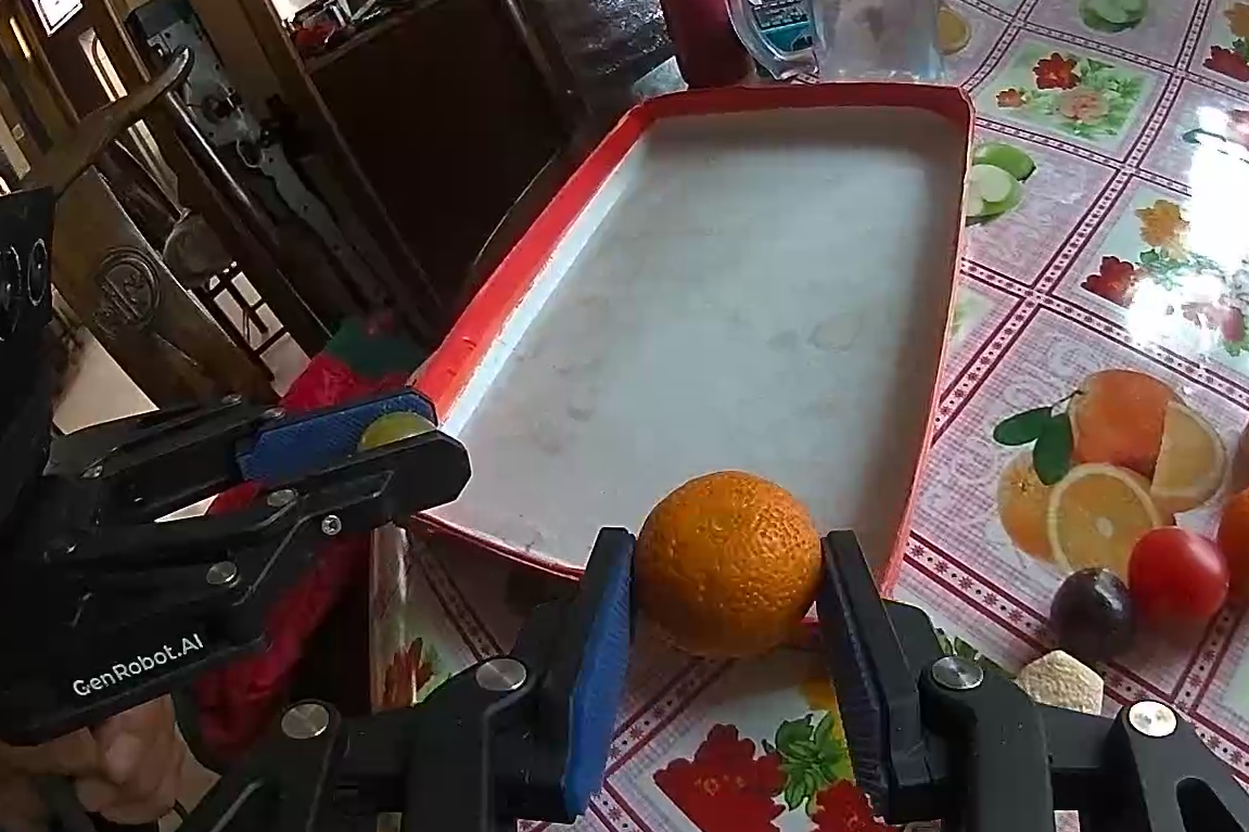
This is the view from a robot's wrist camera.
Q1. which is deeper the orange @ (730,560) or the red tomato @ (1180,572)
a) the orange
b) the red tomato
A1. b)

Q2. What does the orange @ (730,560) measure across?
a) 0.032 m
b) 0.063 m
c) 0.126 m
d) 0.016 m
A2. a)

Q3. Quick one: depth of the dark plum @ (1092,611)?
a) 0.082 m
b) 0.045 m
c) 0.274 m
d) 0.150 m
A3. d)

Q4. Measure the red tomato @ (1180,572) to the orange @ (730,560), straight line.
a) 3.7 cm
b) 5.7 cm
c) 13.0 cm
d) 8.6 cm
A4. c)

